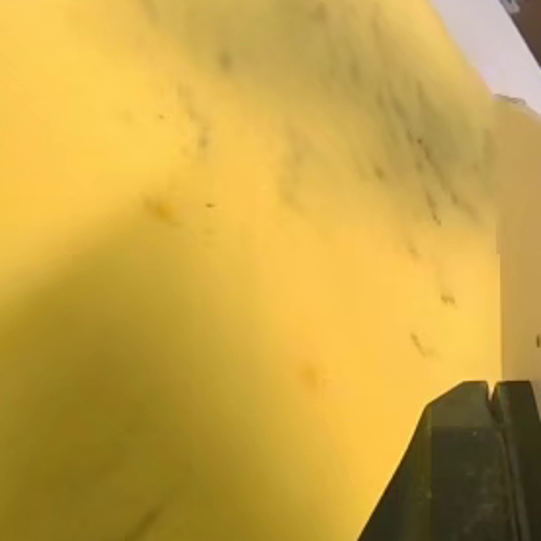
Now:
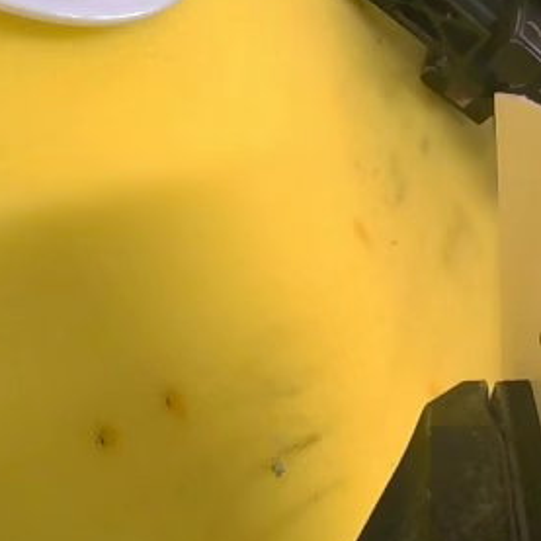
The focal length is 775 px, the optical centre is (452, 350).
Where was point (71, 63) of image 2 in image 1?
out of view
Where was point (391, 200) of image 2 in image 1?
[194, 150]
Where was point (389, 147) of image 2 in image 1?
[174, 80]
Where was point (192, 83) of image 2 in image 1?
out of view
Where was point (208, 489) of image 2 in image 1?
out of view
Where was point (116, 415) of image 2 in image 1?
out of view
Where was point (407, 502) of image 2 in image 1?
on the gripper
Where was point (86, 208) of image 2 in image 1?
out of view
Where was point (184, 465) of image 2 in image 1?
out of view
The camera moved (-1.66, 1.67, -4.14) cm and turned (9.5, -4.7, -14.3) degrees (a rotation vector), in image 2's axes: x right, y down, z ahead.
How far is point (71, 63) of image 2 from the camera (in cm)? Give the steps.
Same point in image 1: out of view, so can't triangulate
Depth by eye ≈ 13.5 cm
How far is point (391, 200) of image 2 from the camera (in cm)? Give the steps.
Same point in image 1: (194, 150)
Lens distortion: small
With the camera's turn undone = (194, 150) rotated by (-9.5, 4.7, 14.3) degrees = (308, 238)
Shift in x = 308 - 391 = -83 px
Pixels from centre = 308 - 452 = -144 px
Depth = (focal length × move right - pixels from centre × move ahead) / shift = (775 × (-1.66) - (-144) × (-4.14)) / (-83) = (-1286.5 - 596.16) / (-83) = -1882.66 / (-83) = 22.7 cm
